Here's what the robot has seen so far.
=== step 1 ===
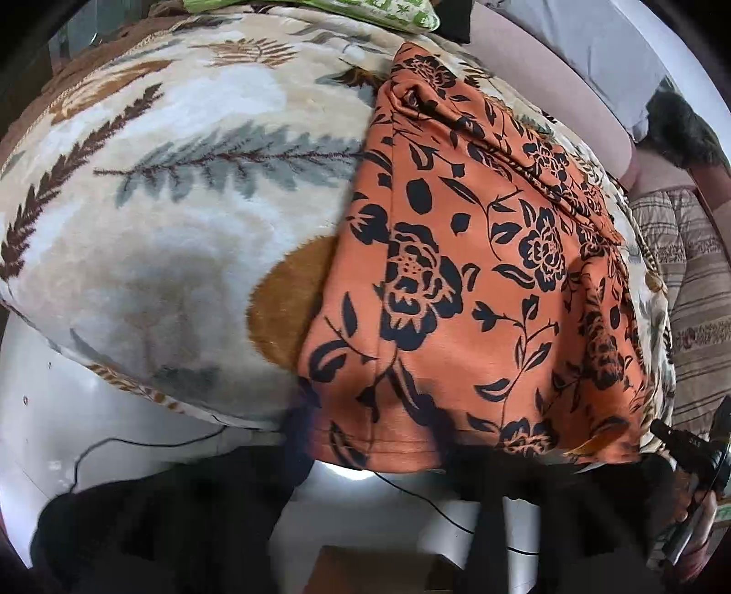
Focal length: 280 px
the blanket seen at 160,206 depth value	11.9 centimetres
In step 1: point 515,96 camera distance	41.5 centimetres
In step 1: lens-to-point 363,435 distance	12.8 centimetres
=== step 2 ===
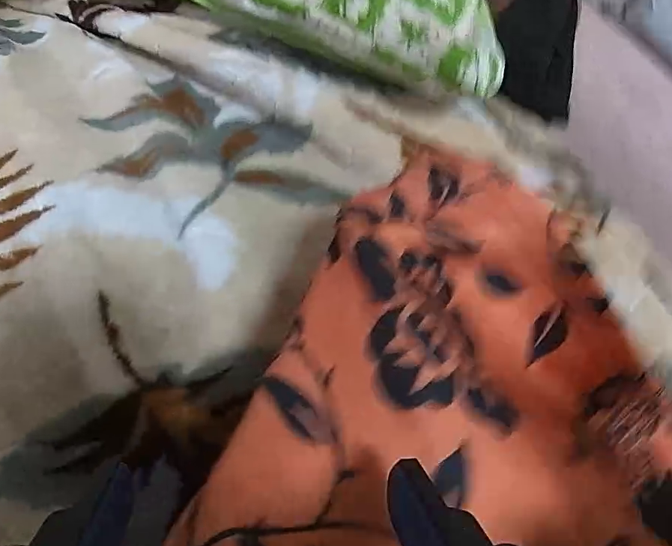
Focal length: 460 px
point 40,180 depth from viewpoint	19.1 centimetres
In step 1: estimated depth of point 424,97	19.7 centimetres
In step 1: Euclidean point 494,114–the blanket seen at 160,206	32.6 centimetres
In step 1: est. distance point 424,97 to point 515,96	45.8 centimetres
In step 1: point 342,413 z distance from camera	12.8 centimetres
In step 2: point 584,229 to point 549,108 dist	12.3 centimetres
